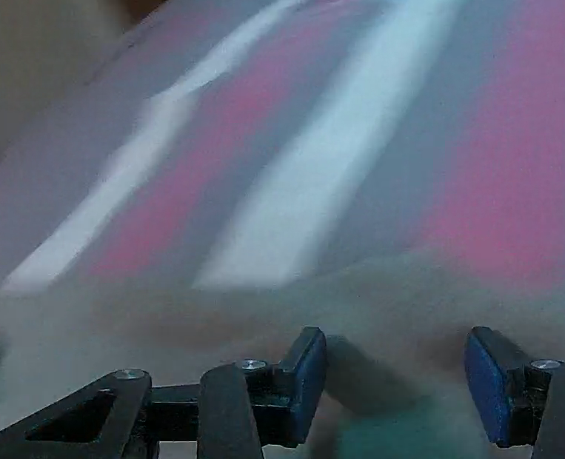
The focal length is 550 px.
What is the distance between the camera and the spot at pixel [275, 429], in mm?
Around 96 millimetres.
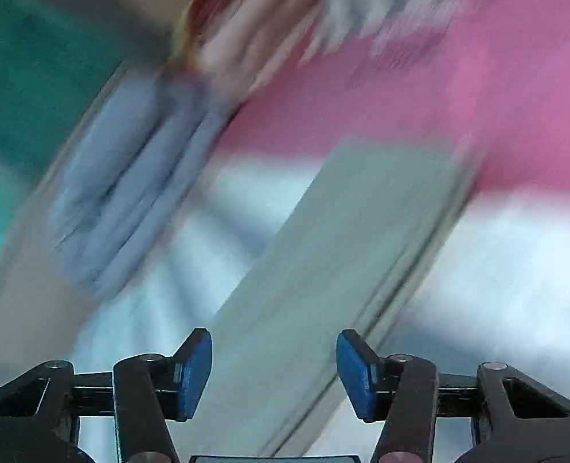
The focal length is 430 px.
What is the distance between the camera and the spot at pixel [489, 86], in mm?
Around 232 millimetres.
